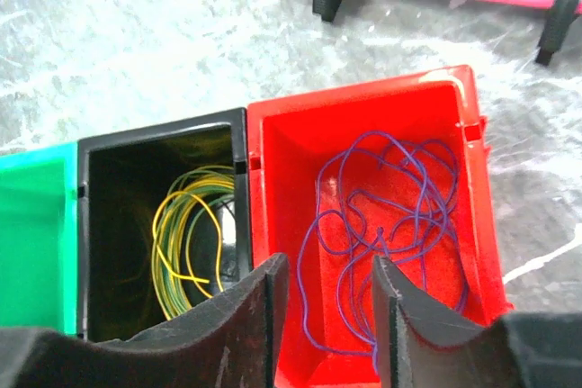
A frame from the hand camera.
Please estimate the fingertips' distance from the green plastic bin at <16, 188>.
294 millimetres
